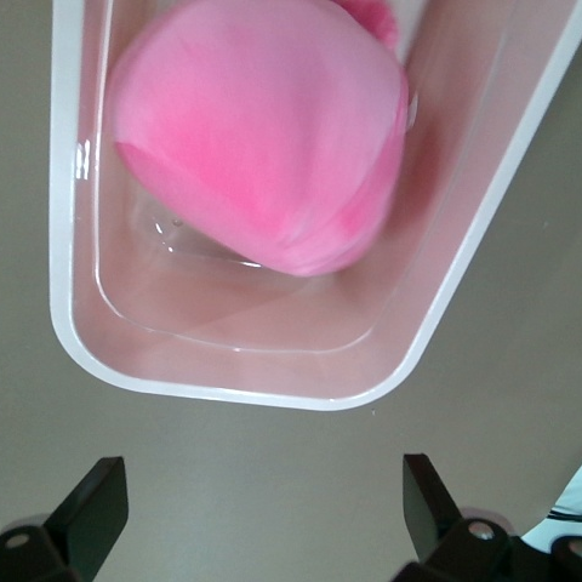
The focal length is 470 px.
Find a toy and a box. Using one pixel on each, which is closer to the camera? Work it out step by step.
Toy: pixel (257, 133), depth ≈ 25.4 cm
Box: pixel (245, 394), depth ≈ 31.4 cm
Compare the depths: 25.4 < 31.4
Closer: toy
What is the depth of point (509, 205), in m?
0.431
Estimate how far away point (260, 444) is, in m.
0.556
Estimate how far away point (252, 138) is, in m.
0.255
